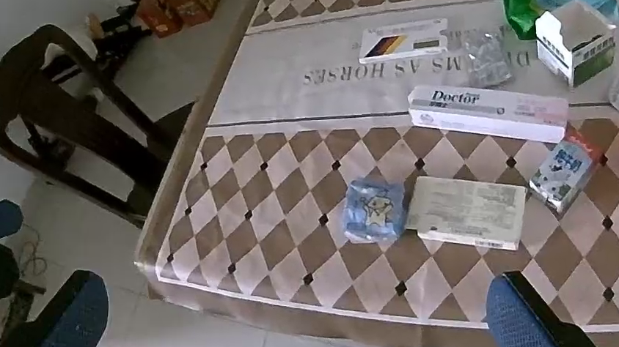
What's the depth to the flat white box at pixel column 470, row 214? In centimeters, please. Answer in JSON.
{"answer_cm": 48.8}
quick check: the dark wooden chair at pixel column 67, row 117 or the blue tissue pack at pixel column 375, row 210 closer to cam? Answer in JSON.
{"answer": "blue tissue pack"}
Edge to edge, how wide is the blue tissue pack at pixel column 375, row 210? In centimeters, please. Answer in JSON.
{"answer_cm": 7.7}
